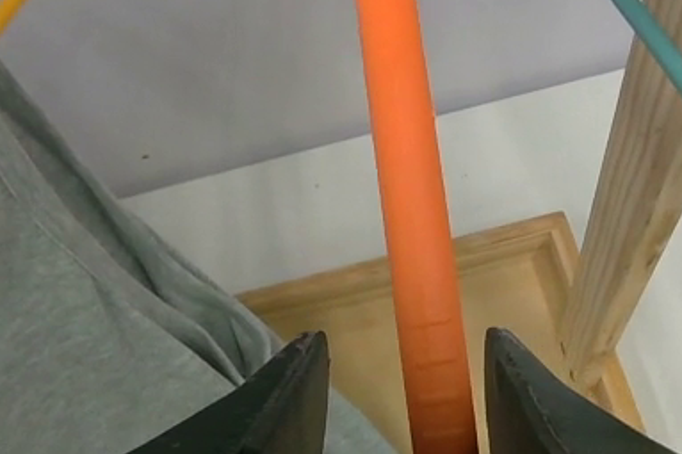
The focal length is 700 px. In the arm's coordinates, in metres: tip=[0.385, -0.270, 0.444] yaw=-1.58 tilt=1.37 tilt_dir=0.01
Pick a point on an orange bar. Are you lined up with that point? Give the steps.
Orange bar: pixel (417, 219)
Spot straight below the gripper: (405, 345)
Offset right in the picture ≈ 0.007 m
Offset up in the picture ≈ 0.006 m
Picture right, in the arm's axes = (cos(yaw), sin(yaw)) = (cos(-1.58), sin(-1.58)) = (-0.009, -1.000)
Picture up, in the arm's axes = (-sin(yaw), cos(yaw)) = (1.000, -0.009)
Move = offset right * picture right + offset up * picture up = 0.007 * (-0.009, -1.000) + 0.006 * (1.000, -0.009) = (0.006, -0.007) m
Target = tip + move = (0.385, -0.270) + (0.006, -0.007) = (0.391, -0.277) m
Length of the move = sqrt(0.006^2 + (-0.007)^2) = 0.009 m
Lined up (within 0.02 m)? 0.009 < 0.02, so yes
